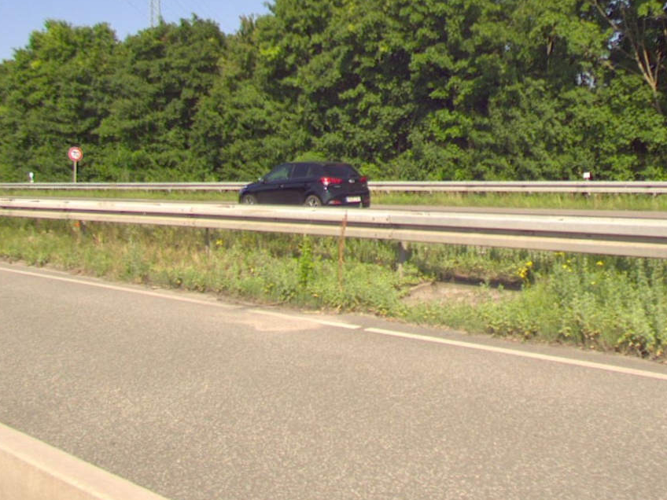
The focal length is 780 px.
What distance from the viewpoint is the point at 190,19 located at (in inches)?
1725

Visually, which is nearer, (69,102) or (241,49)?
(241,49)

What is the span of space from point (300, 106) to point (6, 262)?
2124 cm

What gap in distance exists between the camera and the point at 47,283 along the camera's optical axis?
11.5m

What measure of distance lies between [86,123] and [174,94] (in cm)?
846

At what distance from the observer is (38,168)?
173ft

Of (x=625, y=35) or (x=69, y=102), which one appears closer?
(x=625, y=35)

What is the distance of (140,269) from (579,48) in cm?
2023

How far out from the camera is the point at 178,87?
4169 cm

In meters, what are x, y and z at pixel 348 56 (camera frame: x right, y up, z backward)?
(0.64, 7.78, -32.04)

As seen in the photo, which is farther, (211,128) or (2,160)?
(2,160)

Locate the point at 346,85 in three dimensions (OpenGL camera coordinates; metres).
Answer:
(0.59, 6.98, -33.80)

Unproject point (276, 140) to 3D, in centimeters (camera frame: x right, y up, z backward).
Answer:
(-264, 500, -3665)

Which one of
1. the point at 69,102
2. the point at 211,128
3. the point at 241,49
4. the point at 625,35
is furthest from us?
the point at 69,102

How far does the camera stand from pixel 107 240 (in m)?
14.3

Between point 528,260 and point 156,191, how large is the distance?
31.3m

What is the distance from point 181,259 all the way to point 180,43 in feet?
109

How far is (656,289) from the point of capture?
6.81 m

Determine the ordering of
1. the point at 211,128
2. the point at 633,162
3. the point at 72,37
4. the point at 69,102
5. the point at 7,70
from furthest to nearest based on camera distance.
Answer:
1. the point at 7,70
2. the point at 72,37
3. the point at 69,102
4. the point at 211,128
5. the point at 633,162

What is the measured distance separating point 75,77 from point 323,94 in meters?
19.8

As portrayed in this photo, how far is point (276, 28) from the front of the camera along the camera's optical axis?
33.6 meters

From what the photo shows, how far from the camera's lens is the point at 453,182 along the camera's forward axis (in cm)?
2962

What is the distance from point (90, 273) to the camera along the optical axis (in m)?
12.2
